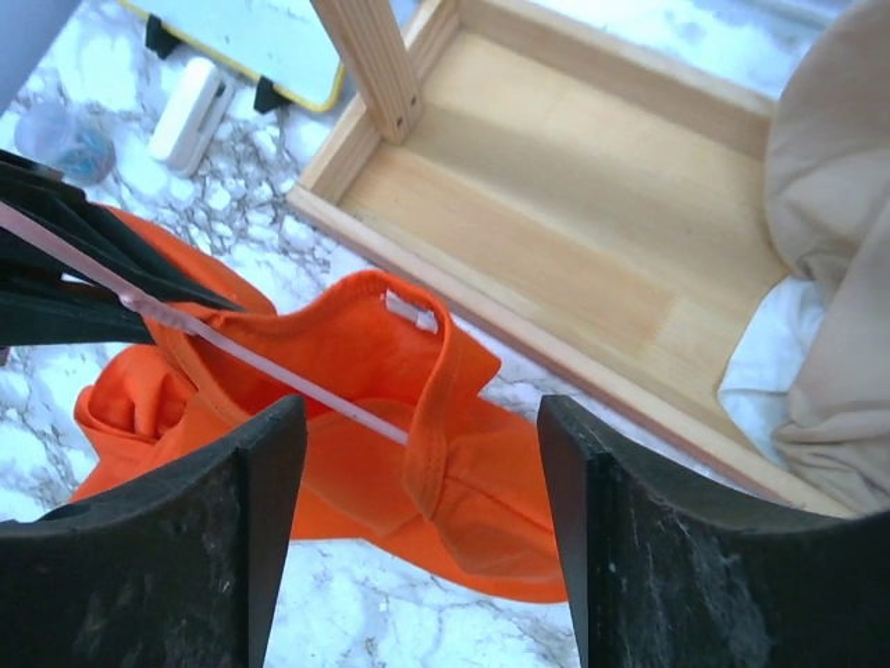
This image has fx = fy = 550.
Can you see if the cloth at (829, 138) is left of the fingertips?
nope

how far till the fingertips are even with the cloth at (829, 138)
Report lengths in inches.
9.3

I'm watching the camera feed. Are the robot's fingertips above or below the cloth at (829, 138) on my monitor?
below

